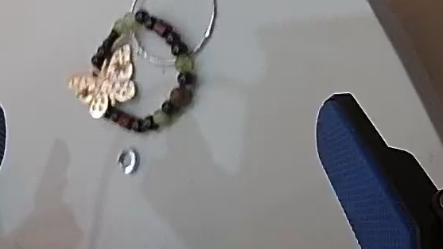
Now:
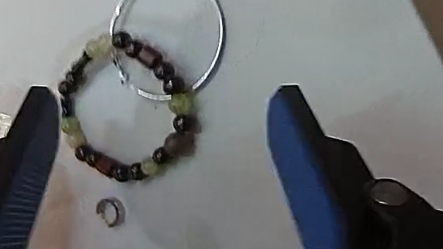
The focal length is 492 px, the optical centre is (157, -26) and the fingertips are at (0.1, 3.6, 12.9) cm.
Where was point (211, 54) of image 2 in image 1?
[206, 23]
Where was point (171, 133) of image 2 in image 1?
[175, 87]
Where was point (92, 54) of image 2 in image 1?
[119, 30]
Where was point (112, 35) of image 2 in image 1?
[135, 13]
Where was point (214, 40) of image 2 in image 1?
[208, 13]
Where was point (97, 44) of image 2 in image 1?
[123, 22]
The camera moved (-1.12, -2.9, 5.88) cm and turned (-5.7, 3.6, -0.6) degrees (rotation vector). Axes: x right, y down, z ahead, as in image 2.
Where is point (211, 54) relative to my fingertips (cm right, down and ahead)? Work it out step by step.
Match in image 1: (206, 23)
Lens distortion: small
With the camera's turn undone = (206, 23) rotated by (5.7, -3.6, 0.6) degrees = (174, -26)
Parallax in y = -26 - 54 = -80 px
Pixels from centre = -26 - (-26) = 0 px
Depth = (focal length × move down - pixels from centre × move ahead) / parallax = (492 × (-2.9) - 0 × 5.88) / (-80) = (-1426.8 - 0) / (-80) = -1426.8 / (-80) = 17.8 cm
Right of the camera = (x - centre x) × depth / focal length = (211 - 157) × 17.8 / 492 = 2.0 cm
Down from the camera = (y - centre y) × depth / focal length = (54 - (-26)) × 17.8 / 492 = 2.9 cm
Offset = (right, down, depth) - fingertips = (2.0, 2.9, 17.8) - (0.1, 3.6, 12.9) = (1.9, -0.7, 4.9) cm
Between the fingers? no
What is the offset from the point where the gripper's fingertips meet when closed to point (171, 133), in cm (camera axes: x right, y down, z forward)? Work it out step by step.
Match in image 1: (175, 87)
Lens distortion: small
With the camera's turn undone = (175, 87) rotated by (5.7, -3.6, 0.6) degrees = (143, 36)
Parallax in y = 36 - 133 = -97 px
Pixels from centre = 36 - (-26) = 62 px
Depth = (focal length × move down - pixels from centre × move ahead) / parallax = (492 × (-2.9) - 62 × 5.88) / (-97) = (-1426.8 - 364.56) / (-97) = -1791.36 / (-97) = 18.5 cm
Right of the camera ≈ 0.5 cm
Down from the camera ≈ 6.3 cm
Offset = (right, down, depth) - fingertips = (0.5, 6.3, 18.5) - (0.1, 3.6, 12.9) = (0.4, 2.7, 5.6) cm
Between the fingers? no
